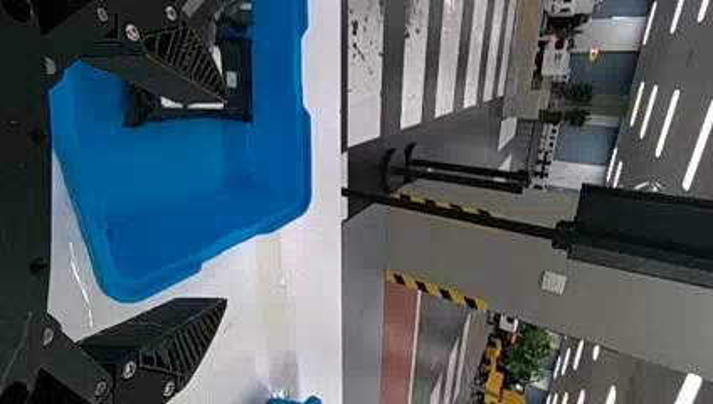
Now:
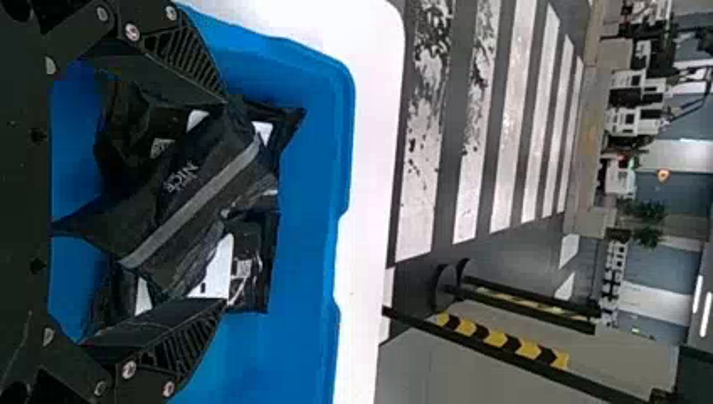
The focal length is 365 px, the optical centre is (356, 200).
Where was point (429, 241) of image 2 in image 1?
[378, 127]
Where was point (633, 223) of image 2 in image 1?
[564, 105]
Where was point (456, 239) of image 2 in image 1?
[403, 125]
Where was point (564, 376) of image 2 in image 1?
[496, 222]
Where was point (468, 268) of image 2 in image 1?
[415, 152]
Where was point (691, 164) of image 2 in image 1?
[619, 42]
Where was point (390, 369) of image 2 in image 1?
[352, 244]
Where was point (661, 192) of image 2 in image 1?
[591, 73]
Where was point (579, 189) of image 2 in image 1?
[517, 73]
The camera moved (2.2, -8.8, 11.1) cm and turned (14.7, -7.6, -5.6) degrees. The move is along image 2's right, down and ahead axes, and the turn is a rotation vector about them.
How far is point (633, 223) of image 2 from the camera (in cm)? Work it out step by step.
Same point in image 1: (564, 105)
Lens distortion: small
Corrected for the turn = (564, 105) rotated by (-14.7, 7.6, 5.6) degrees = (631, 221)
Shift in x = 631 − 633 = -2 px, too small to triangulate
Depth ≈ 1015.4 cm
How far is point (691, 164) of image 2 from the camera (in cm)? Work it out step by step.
Same point in image 1: (619, 42)
Lens distortion: small
Corrected for the turn = (619, 42) rotated by (-14.7, 7.6, 5.6) degrees = (689, 162)
Shift in x = 689 − 691 = -2 px, too small to triangulate
Depth ≈ 925.9 cm
